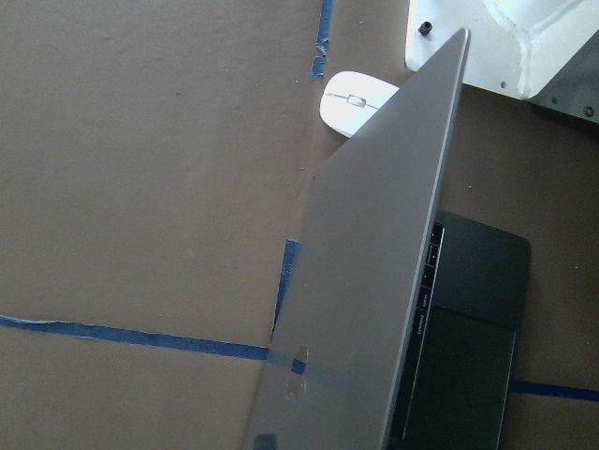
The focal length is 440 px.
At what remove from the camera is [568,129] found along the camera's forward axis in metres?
0.44

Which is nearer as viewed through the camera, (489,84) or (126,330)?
(126,330)

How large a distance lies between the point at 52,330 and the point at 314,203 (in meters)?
0.21

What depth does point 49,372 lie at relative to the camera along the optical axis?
29.9cm

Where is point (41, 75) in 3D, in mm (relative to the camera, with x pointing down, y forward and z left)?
(-114, 325, 194)

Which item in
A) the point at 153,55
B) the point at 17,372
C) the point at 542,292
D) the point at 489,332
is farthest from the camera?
the point at 542,292

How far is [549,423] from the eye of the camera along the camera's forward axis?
15.32 inches

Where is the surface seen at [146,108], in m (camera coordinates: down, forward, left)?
(-0.093, 0.341, 0.120)

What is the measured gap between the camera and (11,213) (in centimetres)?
30.7

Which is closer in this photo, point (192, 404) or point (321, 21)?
point (192, 404)

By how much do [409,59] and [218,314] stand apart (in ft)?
0.92

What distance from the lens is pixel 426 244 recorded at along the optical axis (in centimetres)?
14.8

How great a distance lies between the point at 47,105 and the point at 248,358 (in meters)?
0.24

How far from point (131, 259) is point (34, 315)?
0.07 meters

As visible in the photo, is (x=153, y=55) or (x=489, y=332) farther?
(x=489, y=332)

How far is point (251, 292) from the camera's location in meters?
0.34

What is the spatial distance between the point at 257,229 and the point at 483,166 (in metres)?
0.22

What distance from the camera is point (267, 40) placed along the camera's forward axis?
375mm

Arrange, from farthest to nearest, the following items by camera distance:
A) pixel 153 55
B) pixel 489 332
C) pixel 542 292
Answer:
pixel 542 292 → pixel 489 332 → pixel 153 55

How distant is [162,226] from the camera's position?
0.33m

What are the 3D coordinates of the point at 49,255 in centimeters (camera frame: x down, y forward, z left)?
(2.0, 31.0, 17.9)

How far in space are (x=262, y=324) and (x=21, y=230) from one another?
0.19 meters

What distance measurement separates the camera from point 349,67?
0.39 metres
